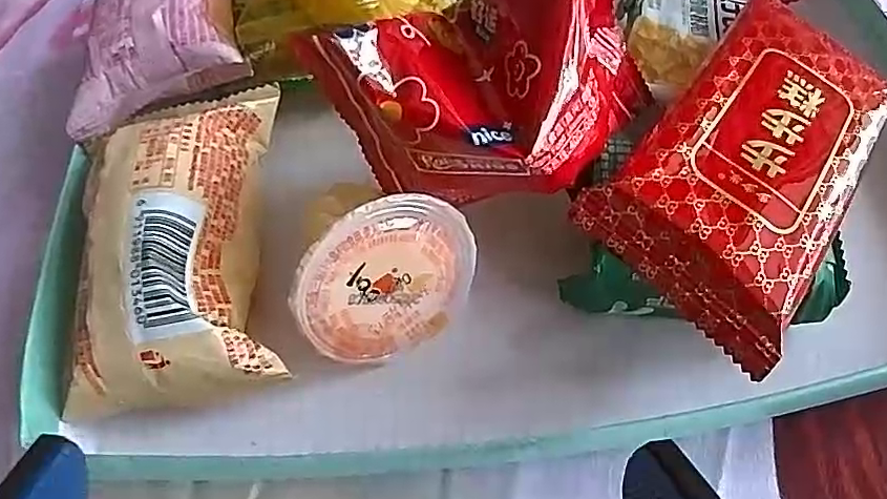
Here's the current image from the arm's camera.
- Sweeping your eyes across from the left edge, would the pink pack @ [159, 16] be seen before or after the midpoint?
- before
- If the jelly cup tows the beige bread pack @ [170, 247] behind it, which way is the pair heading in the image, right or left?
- right
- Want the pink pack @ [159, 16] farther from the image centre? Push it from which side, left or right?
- right
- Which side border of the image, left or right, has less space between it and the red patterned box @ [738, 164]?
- right
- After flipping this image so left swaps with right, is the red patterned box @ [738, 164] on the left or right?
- left
